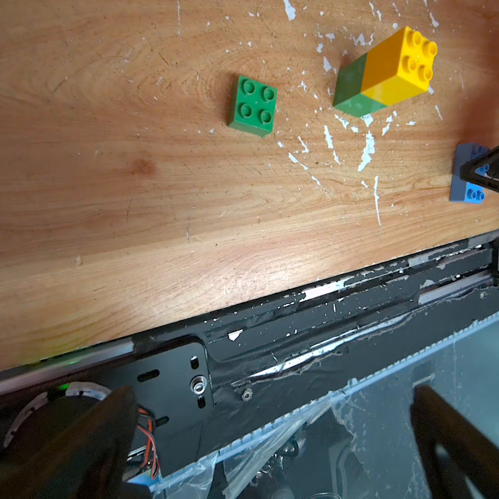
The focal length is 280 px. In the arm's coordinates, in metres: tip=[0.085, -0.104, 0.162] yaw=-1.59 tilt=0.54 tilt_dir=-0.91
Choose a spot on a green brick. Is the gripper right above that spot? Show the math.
Green brick: pixel (252, 111)
Spot straight below the gripper: (196, 284)
Error right in the picture ≈ 0.042 m
Error up in the picture ≈ 0.124 m
Picture right, in the arm's axes = (cos(yaw), sin(yaw)) = (cos(-1.59), sin(-1.59)) = (-0.019, -1.000)
Picture up, in the arm's axes = (-sin(yaw), cos(yaw)) = (1.000, -0.019)
Move = error right · picture right + error up · picture up = 0.042 · (-0.019, -1.000) + 0.124 · (1.000, -0.019) = (0.123, -0.044) m
Goal = tip + move = (0.085, -0.104) + (0.123, -0.044) = (0.208, -0.148) m
Length of the move = √(0.123² + (-0.044)²) = 0.131 m
Lined up (within 0.02 m)? 0.131 ≥ 0.02, so no
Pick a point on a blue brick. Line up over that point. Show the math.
Blue brick: pixel (465, 193)
Spot straight below the gripper: (196, 284)
Error right in the picture ≈ 0.308 m
Error up in the picture ≈ 0.070 m
Picture right, in the arm's axes = (cos(yaw), sin(yaw)) = (cos(-1.59), sin(-1.59)) = (-0.019, -1.000)
Picture up, in the arm's axes = (-sin(yaw), cos(yaw)) = (1.000, -0.019)
Move = error right · picture right + error up · picture up = 0.308 · (-0.019, -1.000) + 0.070 · (1.000, -0.019) = (0.064, -0.309) m
Goal = tip + move = (0.085, -0.104) + (0.064, -0.309) = (0.149, -0.413) m
Length of the move = √(0.064² + (-0.309)²) = 0.316 m
Lined up to begin with (within 0.02 m)? 0.316 ≥ 0.02, so no
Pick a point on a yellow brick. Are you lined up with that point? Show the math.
Yellow brick: pixel (398, 68)
Spot straight below the gripper: (196, 284)
Error right in the picture ≈ 0.132 m
Error up in the picture ≈ 0.149 m
Picture right, in the arm's axes = (cos(yaw), sin(yaw)) = (cos(-1.59), sin(-1.59)) = (-0.019, -1.000)
Picture up, in the arm's axes = (-sin(yaw), cos(yaw)) = (1.000, -0.019)
Move = error right · picture right + error up · picture up = 0.132 · (-0.019, -1.000) + 0.149 · (1.000, -0.019) = (0.146, -0.135) m
Goal = tip + move = (0.085, -0.104) + (0.146, -0.135) = (0.231, -0.239) m
Length of the move = √(0.146² + (-0.135)²) = 0.199 m
Lined up (within 0.02 m)? 0.199 ≥ 0.02, so no
